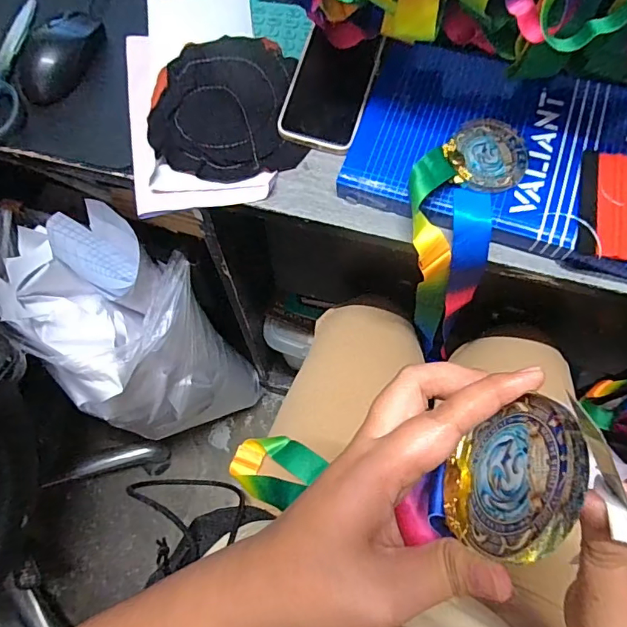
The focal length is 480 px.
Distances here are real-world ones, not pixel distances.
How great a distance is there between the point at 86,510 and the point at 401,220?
2.892 feet

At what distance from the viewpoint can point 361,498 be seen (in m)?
0.186

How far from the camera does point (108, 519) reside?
973mm

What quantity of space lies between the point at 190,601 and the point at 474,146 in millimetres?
400

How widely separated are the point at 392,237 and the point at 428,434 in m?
0.269

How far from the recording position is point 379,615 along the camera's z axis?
17.3 cm

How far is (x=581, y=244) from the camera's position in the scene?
15.63 inches

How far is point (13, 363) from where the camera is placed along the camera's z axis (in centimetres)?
46.6

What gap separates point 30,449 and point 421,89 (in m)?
0.594

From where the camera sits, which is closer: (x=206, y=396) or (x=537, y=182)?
(x=537, y=182)

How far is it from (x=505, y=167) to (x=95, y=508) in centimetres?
96.5

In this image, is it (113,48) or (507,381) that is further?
(113,48)

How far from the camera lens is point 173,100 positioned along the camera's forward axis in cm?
48.5

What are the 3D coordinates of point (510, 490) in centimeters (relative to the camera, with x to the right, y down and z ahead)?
(7.7, 6.9, 18.4)

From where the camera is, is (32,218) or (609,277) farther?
(32,218)

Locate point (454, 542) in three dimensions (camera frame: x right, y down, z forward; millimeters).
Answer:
(58, 95, 192)

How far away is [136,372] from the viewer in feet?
1.969

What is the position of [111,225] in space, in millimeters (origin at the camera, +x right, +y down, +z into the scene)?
(-240, -103, 587)

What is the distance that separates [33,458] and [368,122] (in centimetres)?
54.8

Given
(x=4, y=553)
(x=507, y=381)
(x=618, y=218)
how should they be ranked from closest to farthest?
1. (x=507, y=381)
2. (x=618, y=218)
3. (x=4, y=553)

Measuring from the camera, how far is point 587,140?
439 millimetres

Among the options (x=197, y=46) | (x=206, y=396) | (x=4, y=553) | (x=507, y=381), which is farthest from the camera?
(x=206, y=396)

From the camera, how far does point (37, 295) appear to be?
606mm
